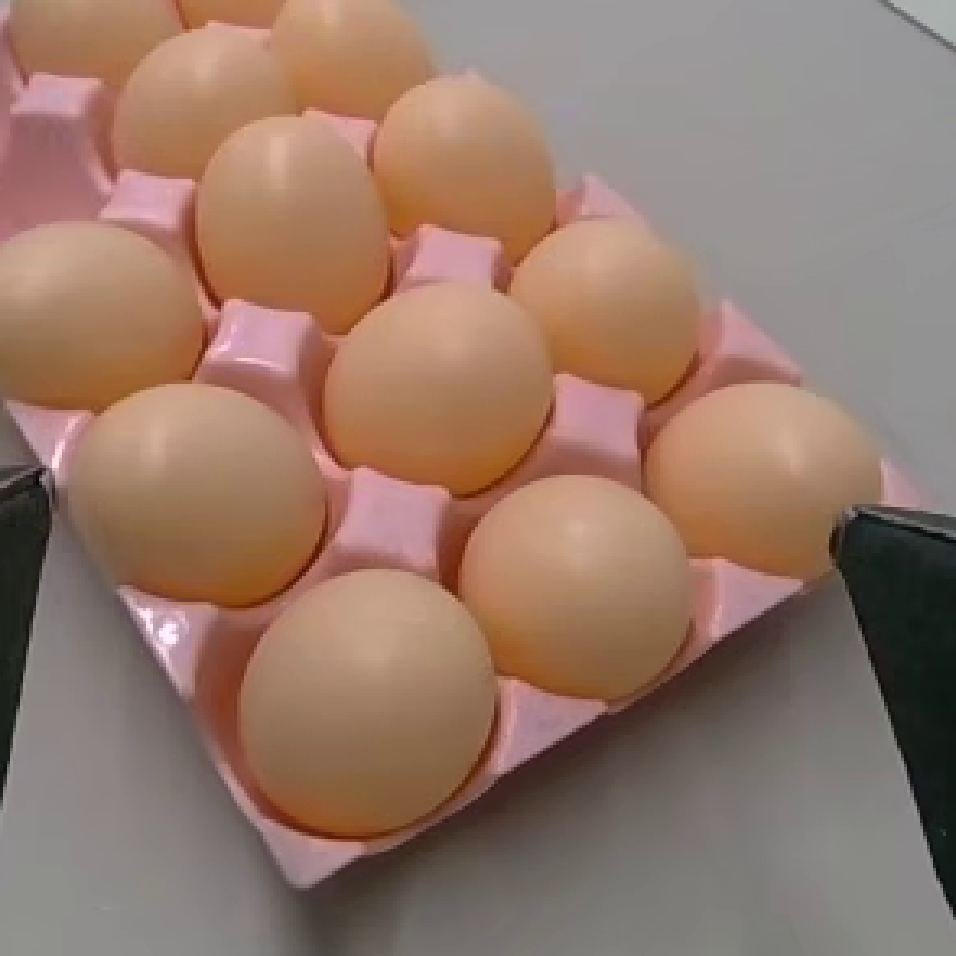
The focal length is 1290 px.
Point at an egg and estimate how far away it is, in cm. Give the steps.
Pixel: (369, 684)
Edge pixels: (268, 801), (461, 608)
Size in the image = sqrt((461 - 268)**2 + (801 - 608)**2) = 273 px
Actual size ~ 4.2 cm
Depth = focal length * actual size / size in the image = 1290 * 4.2 / 273 = 19.8 cm
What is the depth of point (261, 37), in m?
0.311
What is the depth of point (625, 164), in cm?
34.0
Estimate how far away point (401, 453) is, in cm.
23.2
